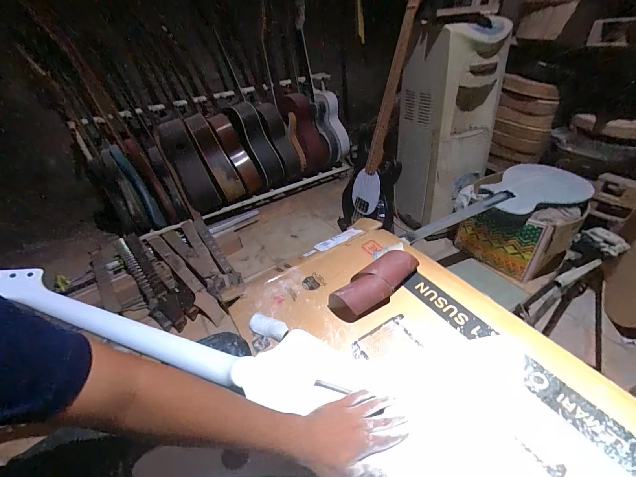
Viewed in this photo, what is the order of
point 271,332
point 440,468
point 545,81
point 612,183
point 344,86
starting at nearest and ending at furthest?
1. point 440,468
2. point 271,332
3. point 612,183
4. point 545,81
5. point 344,86

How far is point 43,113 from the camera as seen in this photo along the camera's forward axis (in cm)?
141.1

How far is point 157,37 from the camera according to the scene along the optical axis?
4.815ft

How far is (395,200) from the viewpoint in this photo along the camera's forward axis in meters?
1.48

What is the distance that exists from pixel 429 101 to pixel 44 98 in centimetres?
171.3

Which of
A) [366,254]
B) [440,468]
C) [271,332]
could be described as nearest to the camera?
[440,468]

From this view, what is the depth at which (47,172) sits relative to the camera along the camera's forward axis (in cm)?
154.4

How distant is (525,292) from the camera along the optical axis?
47.72 inches

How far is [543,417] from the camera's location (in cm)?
51.2

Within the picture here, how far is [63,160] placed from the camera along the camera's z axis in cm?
154.3

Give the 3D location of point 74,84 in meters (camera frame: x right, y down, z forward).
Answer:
(-1.118, -0.707, 1.383)

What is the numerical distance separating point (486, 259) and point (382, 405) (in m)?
1.10

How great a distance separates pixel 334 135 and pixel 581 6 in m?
1.29

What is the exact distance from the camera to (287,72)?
203.1 centimetres

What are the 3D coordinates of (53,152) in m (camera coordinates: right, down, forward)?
(-1.327, -0.431, 1.512)

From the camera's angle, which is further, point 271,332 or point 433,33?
point 433,33

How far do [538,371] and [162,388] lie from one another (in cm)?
63.2

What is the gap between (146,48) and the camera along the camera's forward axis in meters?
1.46

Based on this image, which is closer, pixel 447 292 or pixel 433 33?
pixel 447 292

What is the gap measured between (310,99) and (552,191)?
138.2cm

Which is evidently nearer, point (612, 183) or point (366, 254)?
point (366, 254)

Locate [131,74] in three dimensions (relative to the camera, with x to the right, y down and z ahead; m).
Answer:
(-0.921, -0.811, 1.490)

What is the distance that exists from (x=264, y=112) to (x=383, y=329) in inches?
56.60
